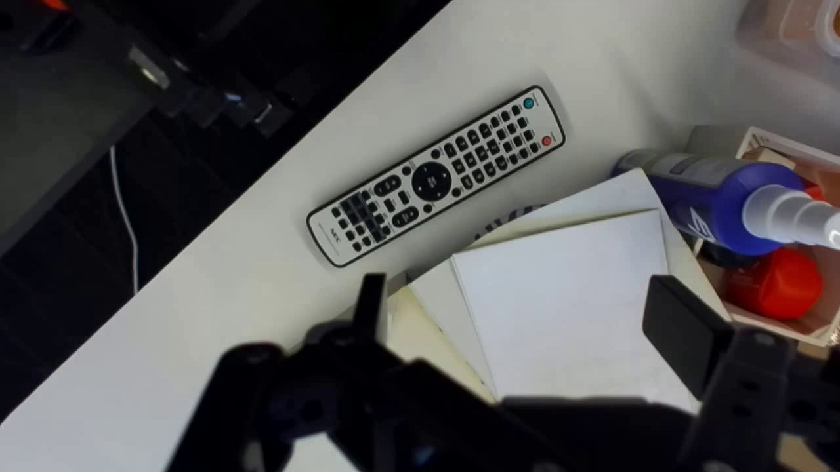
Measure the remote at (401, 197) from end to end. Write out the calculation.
Physical span ≈ 21.1 cm
Endpoints: (318, 245), (555, 111)
Apparent span = √((555 - 318)² + (245 - 111)²) = 272 px
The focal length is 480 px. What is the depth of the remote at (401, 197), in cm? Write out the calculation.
Depth = focal length × physical span / apparent span = 480 × 21.1 / 272 = 37.2 cm
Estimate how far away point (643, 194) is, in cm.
31.3
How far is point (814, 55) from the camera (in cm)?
38.2
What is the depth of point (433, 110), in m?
0.37
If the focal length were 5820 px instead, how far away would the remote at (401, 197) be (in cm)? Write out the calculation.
Depth = focal length × physical span / apparent span = 5820 × 21.1 / 272 = 451.5 cm
